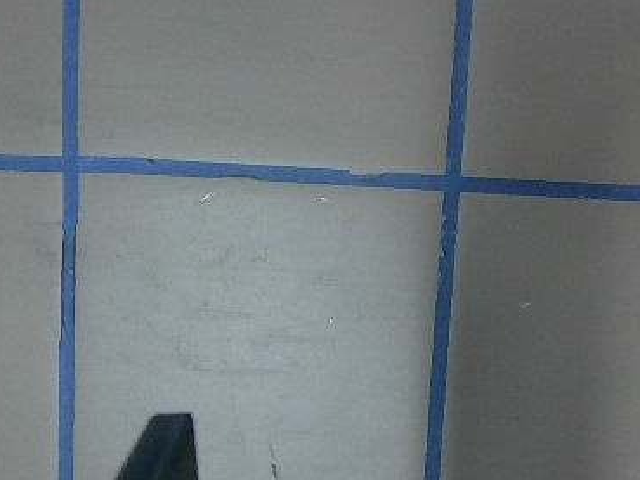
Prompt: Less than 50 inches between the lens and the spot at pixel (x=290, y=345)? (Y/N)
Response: Y

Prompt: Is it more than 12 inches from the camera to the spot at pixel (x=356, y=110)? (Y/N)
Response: Y

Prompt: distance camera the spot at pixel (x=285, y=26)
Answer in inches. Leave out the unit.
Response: 19.5

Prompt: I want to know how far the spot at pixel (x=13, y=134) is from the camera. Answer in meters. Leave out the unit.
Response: 0.522

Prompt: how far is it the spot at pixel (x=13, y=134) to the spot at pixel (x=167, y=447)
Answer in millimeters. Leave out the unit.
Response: 436

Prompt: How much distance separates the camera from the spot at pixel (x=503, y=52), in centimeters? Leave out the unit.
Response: 48.3

